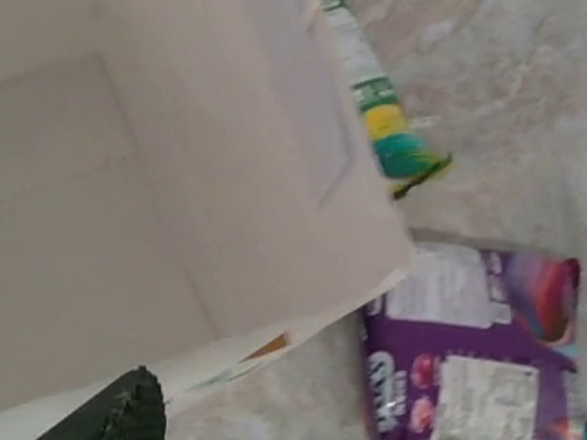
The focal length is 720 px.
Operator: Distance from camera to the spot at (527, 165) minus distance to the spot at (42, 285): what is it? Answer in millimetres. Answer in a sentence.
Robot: The gap is 86 mm.
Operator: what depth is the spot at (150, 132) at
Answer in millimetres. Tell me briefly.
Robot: Close to 402 mm.
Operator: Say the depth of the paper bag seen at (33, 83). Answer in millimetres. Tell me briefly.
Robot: 429 mm from the camera.
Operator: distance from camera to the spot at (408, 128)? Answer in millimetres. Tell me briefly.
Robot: Estimated at 440 mm.
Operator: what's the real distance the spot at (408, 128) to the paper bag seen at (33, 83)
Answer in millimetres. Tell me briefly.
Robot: About 223 mm apart.
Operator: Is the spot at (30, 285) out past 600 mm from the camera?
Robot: Nope
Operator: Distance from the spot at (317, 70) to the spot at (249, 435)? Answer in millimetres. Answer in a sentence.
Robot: The distance is about 266 mm.
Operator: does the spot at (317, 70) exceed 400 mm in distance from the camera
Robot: Nope
